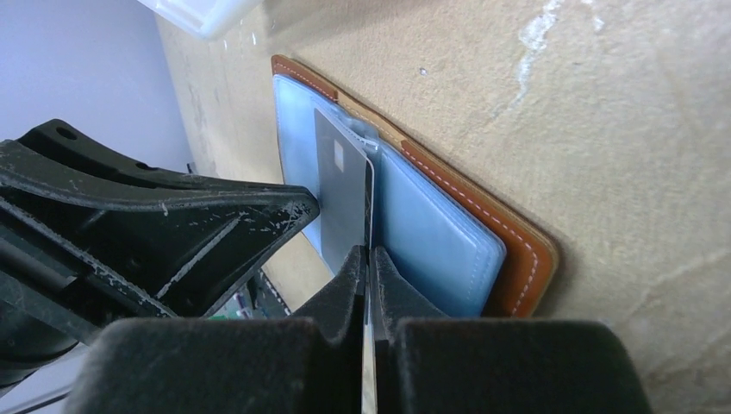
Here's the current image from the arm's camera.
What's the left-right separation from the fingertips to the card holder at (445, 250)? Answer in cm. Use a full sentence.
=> The sideways correction needed to align the end effector with the card holder at (445, 250) is 2.3 cm to the right.
